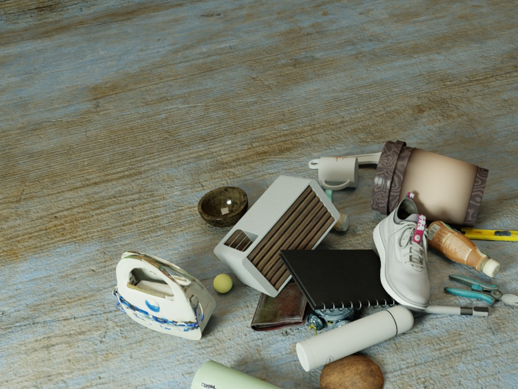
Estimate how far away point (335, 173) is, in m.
1.306
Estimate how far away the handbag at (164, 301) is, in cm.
103.6
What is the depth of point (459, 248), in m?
1.087
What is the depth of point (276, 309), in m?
1.053
